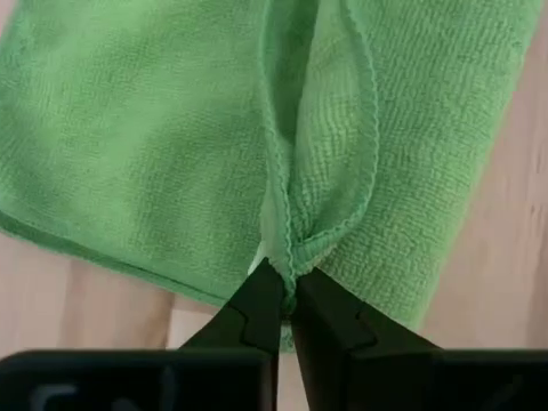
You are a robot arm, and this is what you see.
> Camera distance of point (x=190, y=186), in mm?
144mm or so.
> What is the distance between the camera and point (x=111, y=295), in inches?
The camera is 5.8in from point (x=111, y=295).
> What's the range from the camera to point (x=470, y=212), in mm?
It's roughly 142mm from the lens.
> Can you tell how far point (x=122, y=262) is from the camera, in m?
Estimated at 0.143m.
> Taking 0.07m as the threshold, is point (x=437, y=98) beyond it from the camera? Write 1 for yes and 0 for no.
1
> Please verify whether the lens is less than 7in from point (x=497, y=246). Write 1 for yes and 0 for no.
1
